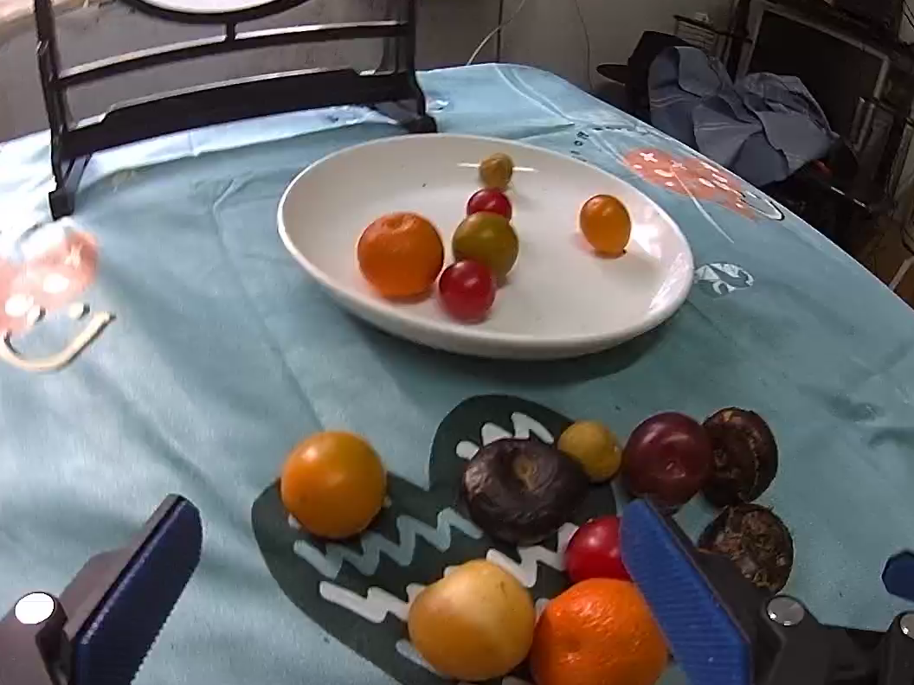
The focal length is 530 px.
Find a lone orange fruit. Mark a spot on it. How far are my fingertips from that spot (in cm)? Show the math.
Where the fingertips would meet: at (407, 486), depth ≈ 13.1 cm
Lone orange fruit: at (331, 483), depth ≈ 17.7 cm
Ahead = object depth - fingertip depth = 17.7 - 13.1 = 4.6 cm
Right of the fingertips ≈ -2.6 cm
Down from the fingertips ≈ 1.2 cm
Total distance = sqrt(ahead^2 + right^2 + down^2) = sqrt(4.6^2 + (-2.6)^2 + 1.2^2) = 5.4 cm
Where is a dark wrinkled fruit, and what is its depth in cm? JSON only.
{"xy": [526, 492], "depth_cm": 18.5}
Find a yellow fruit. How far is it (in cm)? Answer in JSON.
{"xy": [470, 630], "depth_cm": 13.6}
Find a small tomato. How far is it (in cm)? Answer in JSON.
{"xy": [595, 548], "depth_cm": 16.3}
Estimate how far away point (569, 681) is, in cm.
12.6
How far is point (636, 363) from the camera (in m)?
0.27
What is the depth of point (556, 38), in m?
1.16
